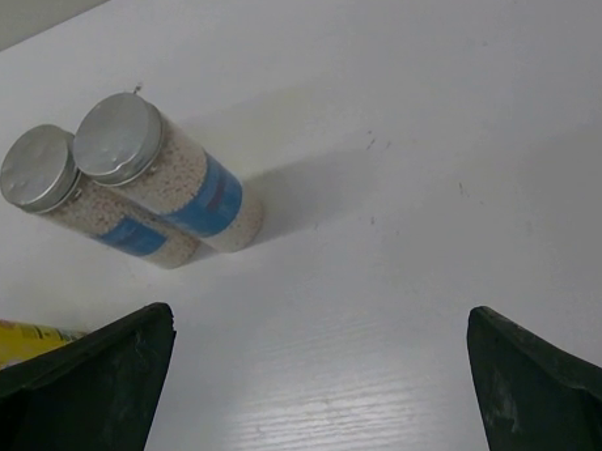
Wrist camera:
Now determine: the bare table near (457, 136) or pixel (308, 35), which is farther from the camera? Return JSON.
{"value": "pixel (308, 35)"}
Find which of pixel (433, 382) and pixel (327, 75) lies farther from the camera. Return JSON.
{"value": "pixel (327, 75)"}
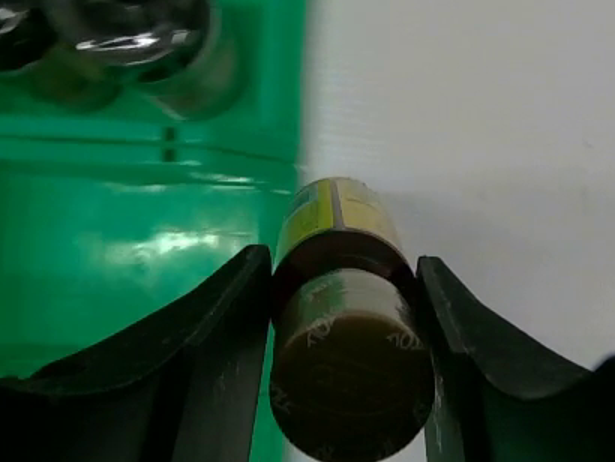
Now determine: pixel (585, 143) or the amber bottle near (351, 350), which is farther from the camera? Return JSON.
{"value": "pixel (585, 143)"}
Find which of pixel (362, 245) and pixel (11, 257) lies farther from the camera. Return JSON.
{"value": "pixel (11, 257)"}
